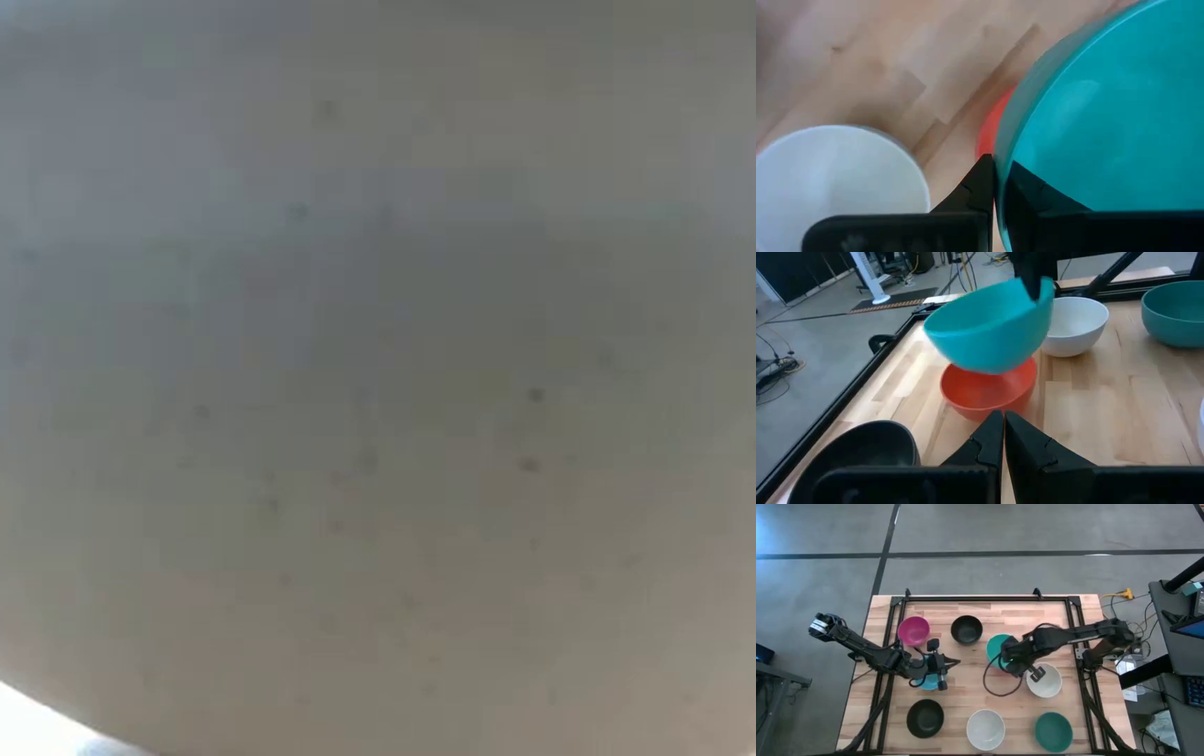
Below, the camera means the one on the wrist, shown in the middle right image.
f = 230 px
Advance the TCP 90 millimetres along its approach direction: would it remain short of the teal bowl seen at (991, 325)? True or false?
true

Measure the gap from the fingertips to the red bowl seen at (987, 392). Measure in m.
0.292 metres

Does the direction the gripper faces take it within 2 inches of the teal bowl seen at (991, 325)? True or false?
true

